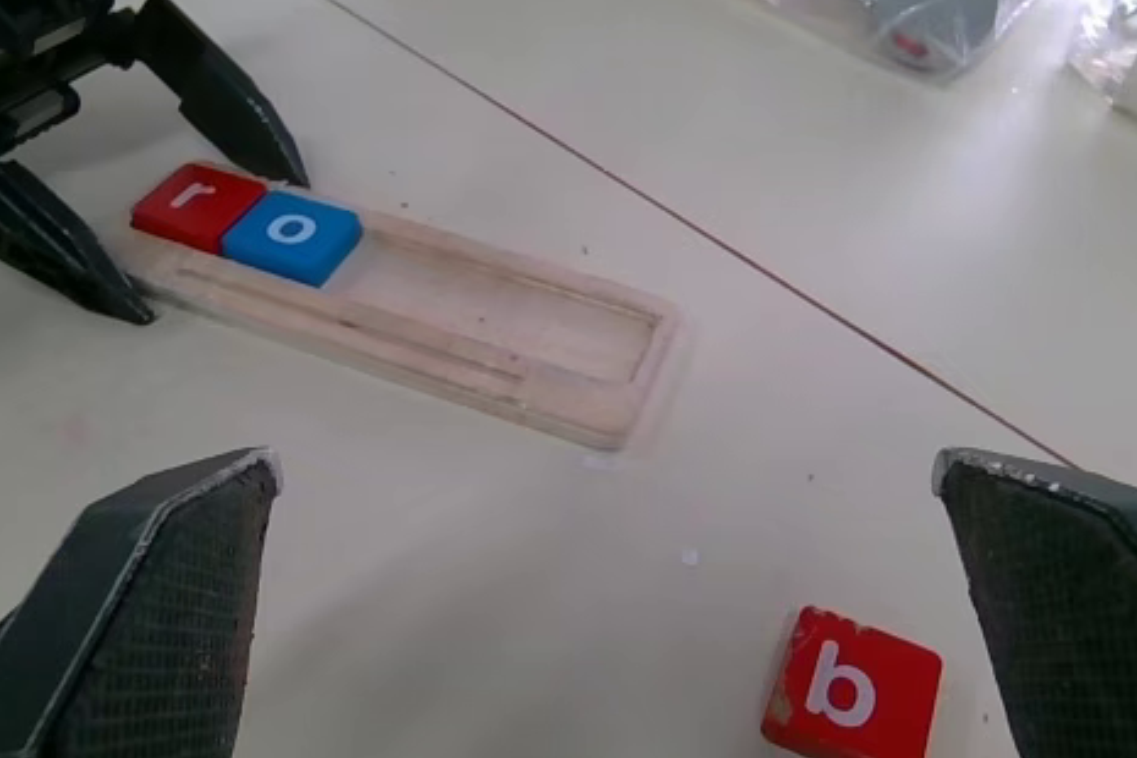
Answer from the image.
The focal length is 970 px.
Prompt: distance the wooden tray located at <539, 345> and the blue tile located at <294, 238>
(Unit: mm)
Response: roughly 75 millimeters

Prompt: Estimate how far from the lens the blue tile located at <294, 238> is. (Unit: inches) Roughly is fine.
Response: roughly 11 inches

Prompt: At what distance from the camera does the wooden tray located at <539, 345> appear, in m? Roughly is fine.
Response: roughly 0.26 meters

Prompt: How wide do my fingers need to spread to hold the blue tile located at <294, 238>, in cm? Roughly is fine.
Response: roughly 3 centimeters

